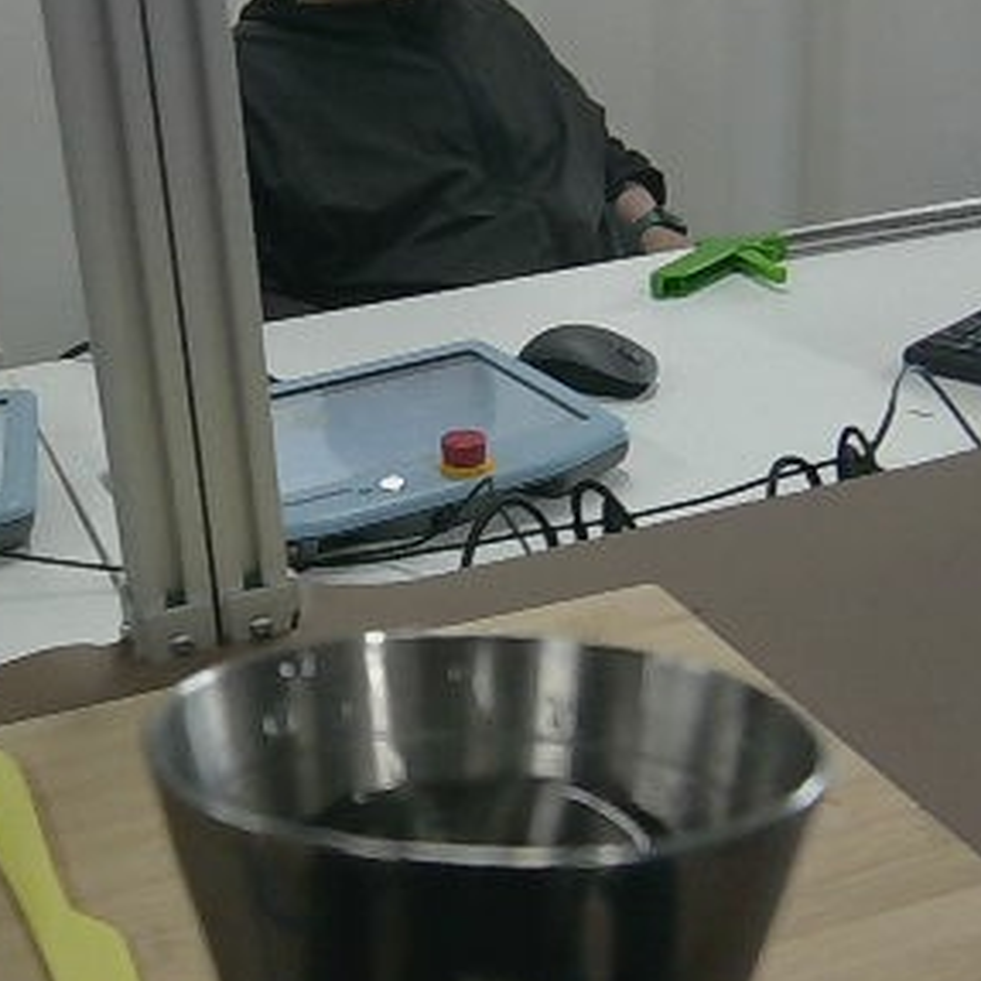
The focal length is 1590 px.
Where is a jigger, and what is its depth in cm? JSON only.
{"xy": [487, 859], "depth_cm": 13.9}
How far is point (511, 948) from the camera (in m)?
0.140
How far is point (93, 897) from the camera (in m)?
0.471
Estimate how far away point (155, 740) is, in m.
0.166
